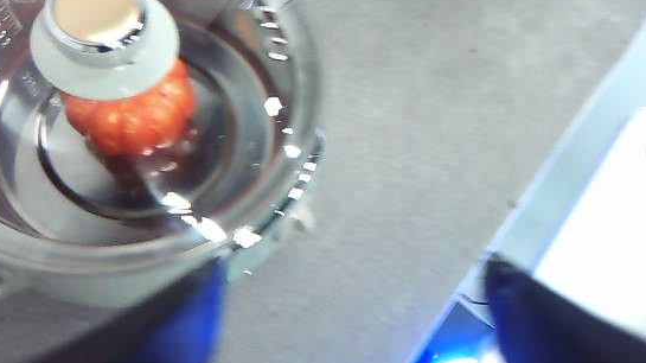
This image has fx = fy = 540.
Query: Compute the lateral displacement of the orange pumpkin located at (132, 120) from the center of the fingertips.
Result: 14.3 cm left
Query: Euclidean distance, fingertips → the lid located at (237, 56)?
Result: 32.9 cm
Query: How far do I need to slide sideways to line up with the pot located at (84, 280)?
Result: 14.2 cm left
Query: What is the remaining forward travel for the fingers to reach the pot located at (84, 280)?
Result: 13.2 cm
Query: Looking at the wrist feed, should the fingers be moved up or down to point at the pot located at (84, 280)?
Result: down
Query: how far in front of the tool tip is the orange pumpkin located at (132, 120), along the approach
Result: 22.2 cm
